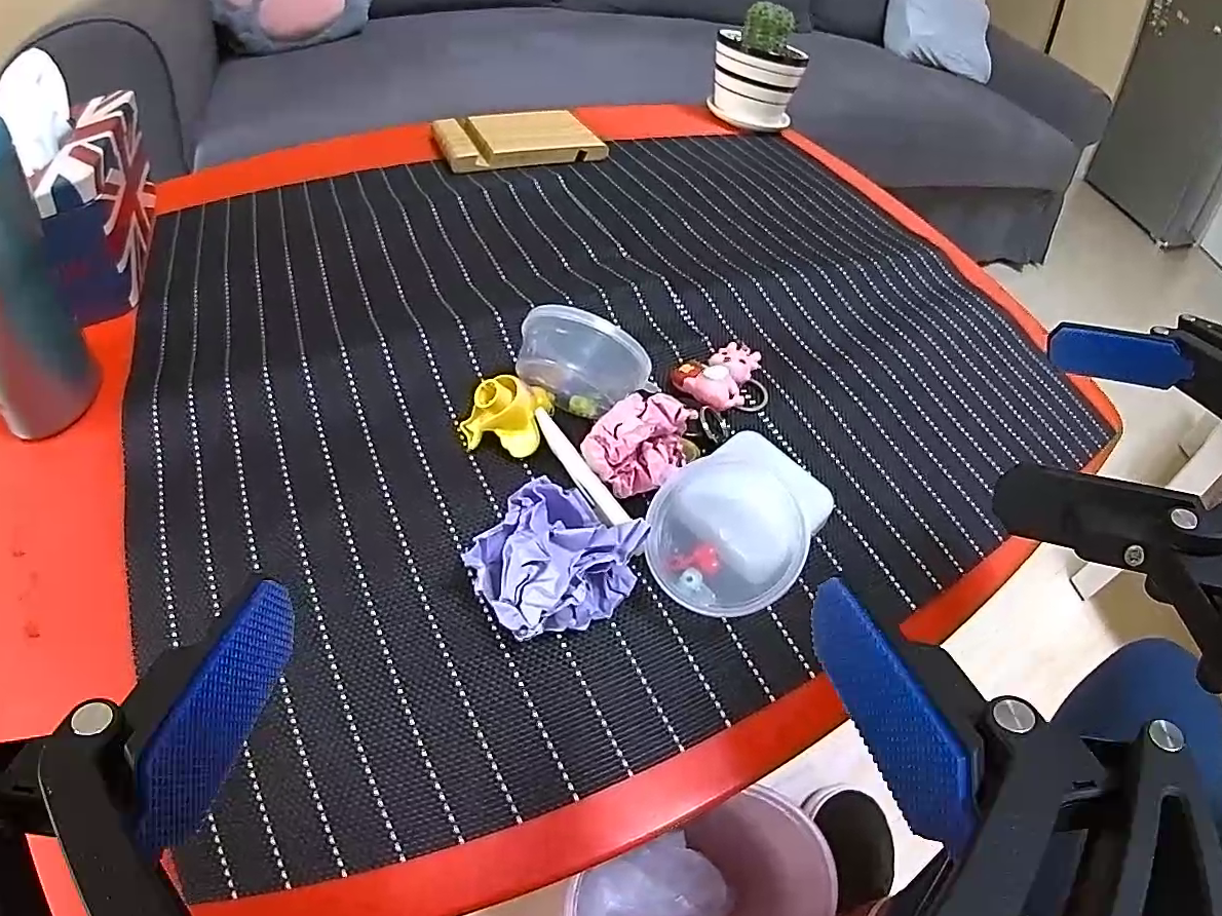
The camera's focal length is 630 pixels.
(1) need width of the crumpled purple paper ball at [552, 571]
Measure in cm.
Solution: 5.4
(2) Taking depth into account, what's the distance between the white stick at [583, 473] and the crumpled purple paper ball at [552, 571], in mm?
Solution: 50
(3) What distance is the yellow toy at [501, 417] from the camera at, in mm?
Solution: 265
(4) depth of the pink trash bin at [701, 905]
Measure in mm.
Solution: 464
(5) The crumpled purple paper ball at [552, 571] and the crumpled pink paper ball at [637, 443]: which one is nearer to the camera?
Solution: crumpled purple paper ball
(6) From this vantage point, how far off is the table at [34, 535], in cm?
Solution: 21.5
